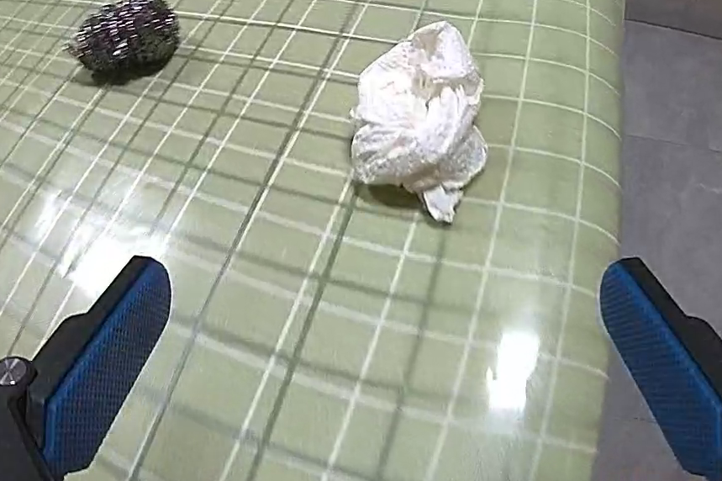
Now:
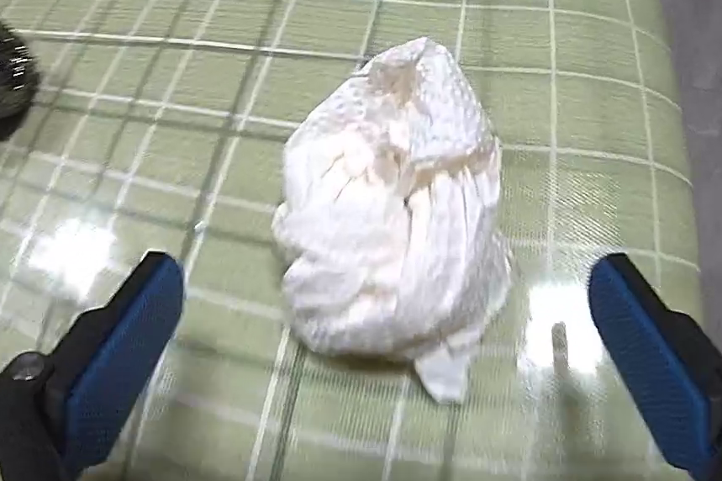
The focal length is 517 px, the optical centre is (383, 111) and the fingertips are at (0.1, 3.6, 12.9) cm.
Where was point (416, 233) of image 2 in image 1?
[430, 114]
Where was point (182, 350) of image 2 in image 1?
[279, 192]
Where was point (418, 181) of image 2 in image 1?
[434, 92]
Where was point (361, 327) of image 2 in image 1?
[395, 159]
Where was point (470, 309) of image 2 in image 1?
[458, 163]
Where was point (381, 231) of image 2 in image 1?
[411, 114]
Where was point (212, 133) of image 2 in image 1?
[308, 78]
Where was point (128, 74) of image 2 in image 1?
[249, 42]
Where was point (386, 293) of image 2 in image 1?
[410, 140]
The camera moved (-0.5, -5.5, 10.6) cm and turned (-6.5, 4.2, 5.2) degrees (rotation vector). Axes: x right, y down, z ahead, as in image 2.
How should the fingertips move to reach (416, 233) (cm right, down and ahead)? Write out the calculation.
Match in image 1: (430, 114)
Lens distortion: small
Without the rotation = (430, 114) rotated by (6.5, -4.2, -5.2) degrees = (390, 53)
Parallax in y = 53 - 233 = -180 px
Pixels from centre = 53 - 111 = -58 px
Depth = (focal length × move down - pixels from centre × move ahead) / parallax = (517 × (-5.5) - (-58) × 10.6) / (-180) = (-2843.5 - (-614.8)) / (-180) = -2228.7 / (-180) = 12.4 cm
Right of the camera = (x - centre x) × depth / focal length = (416 - 383) × 12.4 / 517 = 0.8 cm
Down from the camera = (y - centre y) × depth / focal length = (233 - 111) × 12.4 / 517 = 2.9 cm
From the fingertips = (right, down, depth) - fingertips = (0.8, 2.9, 12.4) - (0.1, 3.6, 12.9) = (0.7, -0.7, -0.5) cm
Between the fingers? yes
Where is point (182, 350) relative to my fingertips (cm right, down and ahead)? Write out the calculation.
Match in image 1: (279, 192)
Lens distortion: too large to triangulate
Estimated depth ≈ 13.5 cm
Right of the camera ≈ -6.0 cm
Down from the camera ≈ 7.2 cm
From the fingertips = (right, down, depth) - fingertips = (-6.0, 7.2, 13.5) - (0.1, 3.6, 12.9) = (-6.1, 3.6, 0.6) cm
Between the fingers? no
